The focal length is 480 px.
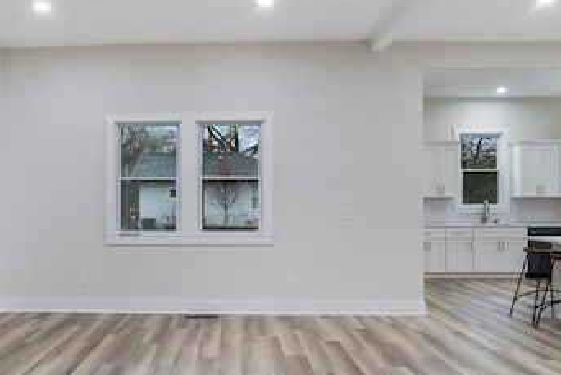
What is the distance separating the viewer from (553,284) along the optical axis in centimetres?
618

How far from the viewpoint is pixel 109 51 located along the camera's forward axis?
534 cm

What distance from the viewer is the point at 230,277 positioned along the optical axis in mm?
5419

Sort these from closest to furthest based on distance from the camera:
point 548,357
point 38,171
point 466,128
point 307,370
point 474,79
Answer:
point 307,370
point 548,357
point 38,171
point 474,79
point 466,128

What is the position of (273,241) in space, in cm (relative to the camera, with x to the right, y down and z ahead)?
(-11, 61, 547)

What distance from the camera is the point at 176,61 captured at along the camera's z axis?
5424mm

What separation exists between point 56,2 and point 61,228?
8.15 feet

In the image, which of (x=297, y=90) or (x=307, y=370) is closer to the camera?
(x=307, y=370)

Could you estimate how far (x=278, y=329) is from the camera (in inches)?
188

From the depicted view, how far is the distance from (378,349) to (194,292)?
212 centimetres

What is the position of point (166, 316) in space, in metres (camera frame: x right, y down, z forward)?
(-1.26, 1.42, 5.12)

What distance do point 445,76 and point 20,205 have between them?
19.4 ft

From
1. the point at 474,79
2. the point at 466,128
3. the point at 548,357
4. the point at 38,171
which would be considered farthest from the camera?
the point at 466,128

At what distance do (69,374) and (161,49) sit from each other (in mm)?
3634

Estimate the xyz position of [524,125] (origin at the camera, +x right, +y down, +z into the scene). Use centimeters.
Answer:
(414, -108, 911)

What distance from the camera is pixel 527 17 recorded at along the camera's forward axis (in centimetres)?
507

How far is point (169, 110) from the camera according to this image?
213 inches

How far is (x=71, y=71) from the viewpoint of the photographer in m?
5.28

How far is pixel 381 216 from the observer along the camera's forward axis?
562 cm

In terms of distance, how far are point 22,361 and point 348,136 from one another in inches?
157

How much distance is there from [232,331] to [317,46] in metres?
3.28

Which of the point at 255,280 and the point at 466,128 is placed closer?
the point at 255,280

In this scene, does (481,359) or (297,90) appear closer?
(481,359)
